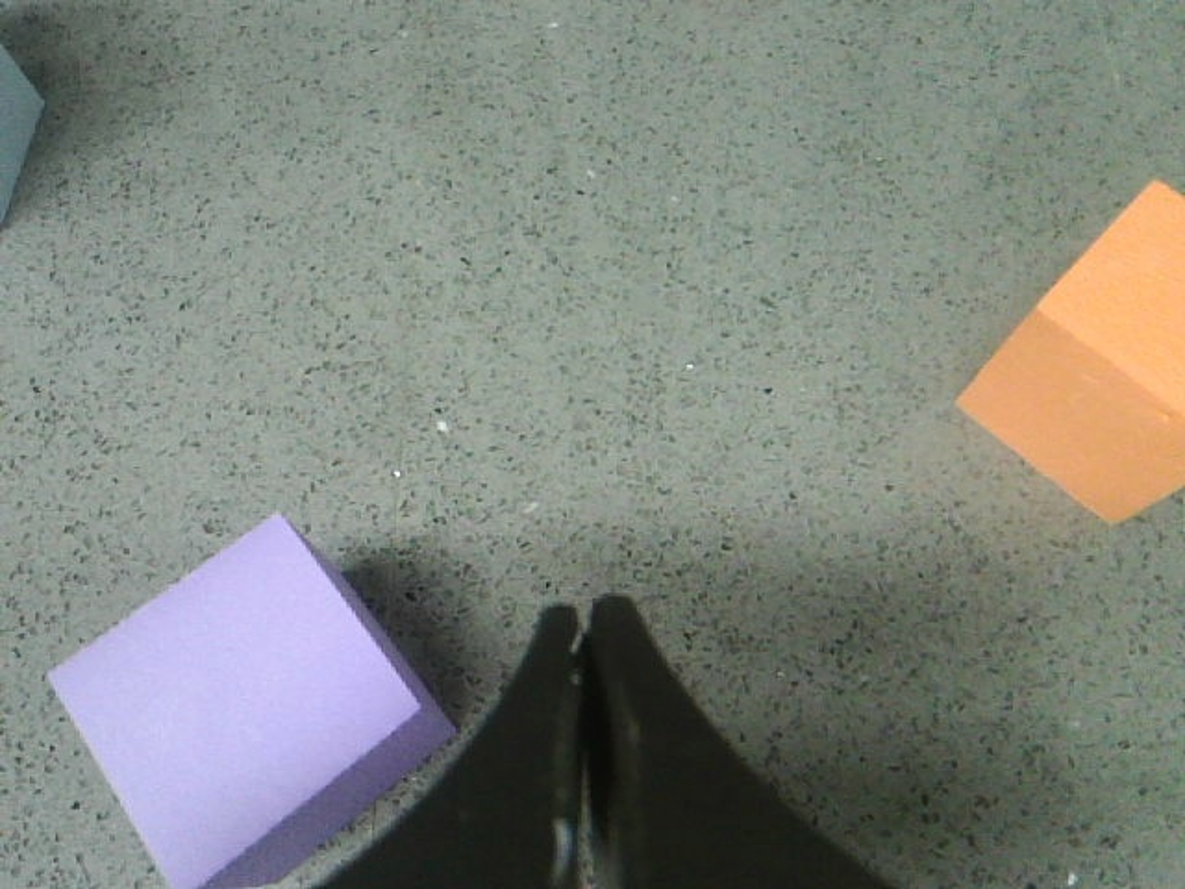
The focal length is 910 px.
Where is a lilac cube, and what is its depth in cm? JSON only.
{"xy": [249, 712], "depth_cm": 20.3}
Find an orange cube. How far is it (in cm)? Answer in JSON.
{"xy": [1080, 389], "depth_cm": 25.2}
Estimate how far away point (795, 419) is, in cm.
29.6
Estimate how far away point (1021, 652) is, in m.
0.268
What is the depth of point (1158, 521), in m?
0.284
